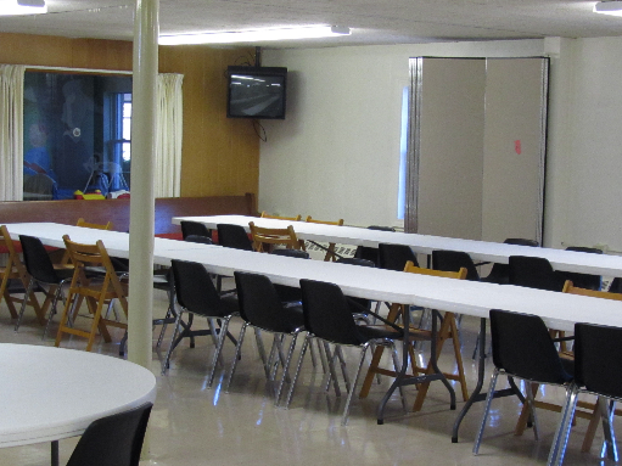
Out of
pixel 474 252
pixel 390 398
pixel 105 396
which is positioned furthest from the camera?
pixel 474 252

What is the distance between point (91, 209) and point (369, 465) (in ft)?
25.5

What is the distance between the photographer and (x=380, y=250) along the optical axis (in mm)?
9208

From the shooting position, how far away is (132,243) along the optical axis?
17.9 feet

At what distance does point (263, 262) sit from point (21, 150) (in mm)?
5469

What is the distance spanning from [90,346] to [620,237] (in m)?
5.49

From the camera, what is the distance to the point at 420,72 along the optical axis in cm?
1121

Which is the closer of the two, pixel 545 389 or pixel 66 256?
pixel 545 389

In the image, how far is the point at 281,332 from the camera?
6893 millimetres

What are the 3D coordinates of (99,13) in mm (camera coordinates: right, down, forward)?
(-1879, -1943, 9634)

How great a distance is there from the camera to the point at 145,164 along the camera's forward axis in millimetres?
5359

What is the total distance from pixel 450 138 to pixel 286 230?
2225mm

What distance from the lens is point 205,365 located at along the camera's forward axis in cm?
790

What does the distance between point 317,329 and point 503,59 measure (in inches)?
218

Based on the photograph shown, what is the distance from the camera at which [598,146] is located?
11.0m

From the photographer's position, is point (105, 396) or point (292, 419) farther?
point (292, 419)

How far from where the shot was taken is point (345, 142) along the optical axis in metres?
13.4

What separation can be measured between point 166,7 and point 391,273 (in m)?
3.21

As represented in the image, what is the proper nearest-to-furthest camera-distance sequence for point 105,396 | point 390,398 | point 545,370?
point 105,396, point 545,370, point 390,398

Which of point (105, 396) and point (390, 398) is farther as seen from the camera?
point (390, 398)

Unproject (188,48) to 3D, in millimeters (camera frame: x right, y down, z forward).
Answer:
(-1540, -2316, 13618)

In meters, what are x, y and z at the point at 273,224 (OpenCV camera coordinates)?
(-0.38, -0.09, 10.89)

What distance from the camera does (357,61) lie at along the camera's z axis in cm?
1321
